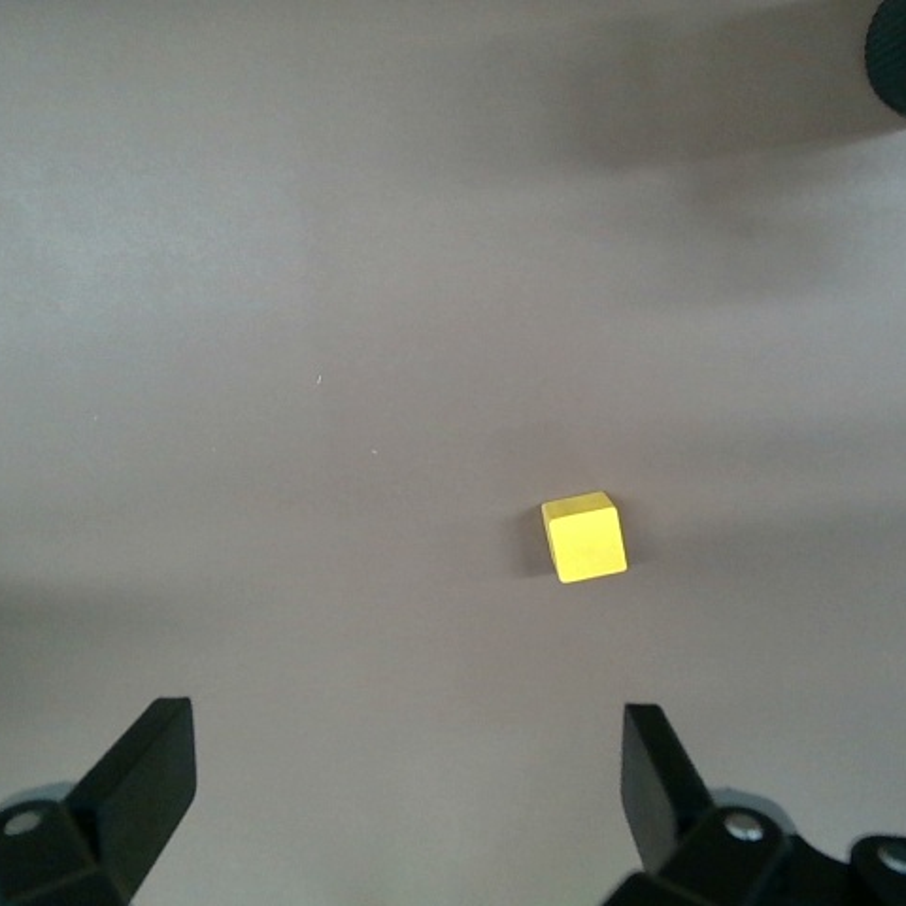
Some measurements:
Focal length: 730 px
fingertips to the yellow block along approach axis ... 14.1 in.
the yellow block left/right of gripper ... Right.
